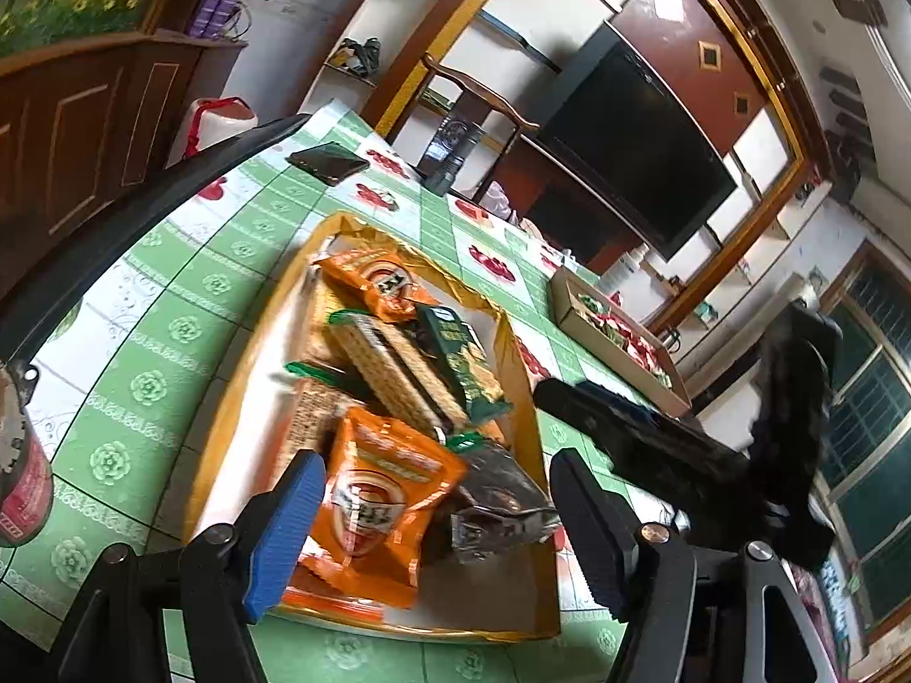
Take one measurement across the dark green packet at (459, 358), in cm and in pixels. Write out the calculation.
Actual size ≈ 8.7 cm
Endpoints: (423, 303), (497, 416)
Apparent size = √((497 − 423)² + (416 − 303)²) = 135 px
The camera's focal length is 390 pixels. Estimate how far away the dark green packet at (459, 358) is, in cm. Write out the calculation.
Depth = focal length × actual size / apparent size = 390 × 8.7 / 135 = 25.1 cm
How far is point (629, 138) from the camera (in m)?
1.469
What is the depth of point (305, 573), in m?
0.137
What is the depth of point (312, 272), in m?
0.275
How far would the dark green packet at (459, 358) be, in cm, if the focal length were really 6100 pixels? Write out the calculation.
Depth = focal length × actual size / apparent size = 6100 × 8.7 / 135 = 393.1 cm
